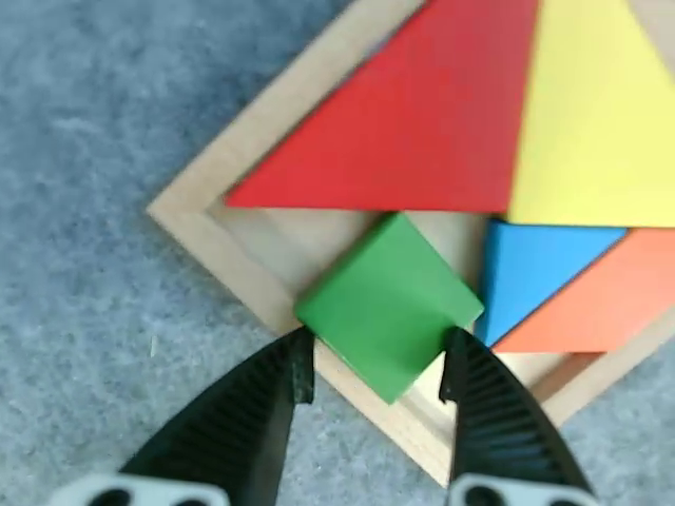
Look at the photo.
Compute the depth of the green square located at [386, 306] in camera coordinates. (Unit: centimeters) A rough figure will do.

12 centimeters.

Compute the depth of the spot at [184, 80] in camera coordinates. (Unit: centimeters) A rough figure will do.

11 centimeters.

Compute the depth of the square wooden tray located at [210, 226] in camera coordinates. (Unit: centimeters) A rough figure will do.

11 centimeters.

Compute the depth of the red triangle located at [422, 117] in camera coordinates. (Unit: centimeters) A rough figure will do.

11 centimeters.

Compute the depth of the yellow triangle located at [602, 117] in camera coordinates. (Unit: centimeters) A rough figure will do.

11 centimeters.

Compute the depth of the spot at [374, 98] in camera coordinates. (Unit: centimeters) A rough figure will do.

11 centimeters.

